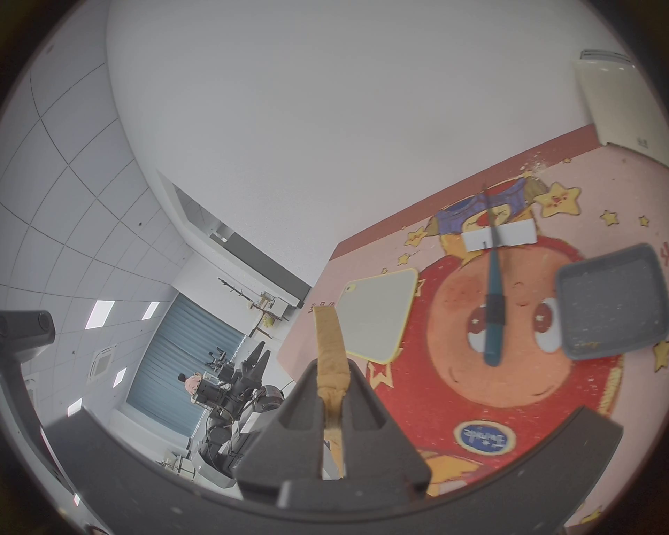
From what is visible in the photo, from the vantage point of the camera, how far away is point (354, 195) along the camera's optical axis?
608 mm

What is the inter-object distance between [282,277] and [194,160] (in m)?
2.286

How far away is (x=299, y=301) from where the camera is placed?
9.853 ft

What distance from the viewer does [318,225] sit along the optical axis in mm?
837

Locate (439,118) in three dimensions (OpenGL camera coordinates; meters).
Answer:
(0.234, 0.328, -0.296)

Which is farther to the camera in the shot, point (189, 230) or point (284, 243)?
point (189, 230)

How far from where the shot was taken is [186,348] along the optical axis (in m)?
4.033

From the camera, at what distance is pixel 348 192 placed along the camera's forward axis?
605 mm

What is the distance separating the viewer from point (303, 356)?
1.612ft

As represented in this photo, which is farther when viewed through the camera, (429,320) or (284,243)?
(284,243)

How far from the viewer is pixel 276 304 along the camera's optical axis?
313.0cm

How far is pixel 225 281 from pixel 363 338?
15.903 feet

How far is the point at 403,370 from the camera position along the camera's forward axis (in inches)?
9.46

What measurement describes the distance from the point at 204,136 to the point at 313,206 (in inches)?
23.19

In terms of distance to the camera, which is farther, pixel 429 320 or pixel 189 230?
pixel 189 230

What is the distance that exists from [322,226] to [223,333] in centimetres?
541.5

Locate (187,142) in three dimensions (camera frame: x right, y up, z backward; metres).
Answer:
(-0.729, 0.620, -0.634)
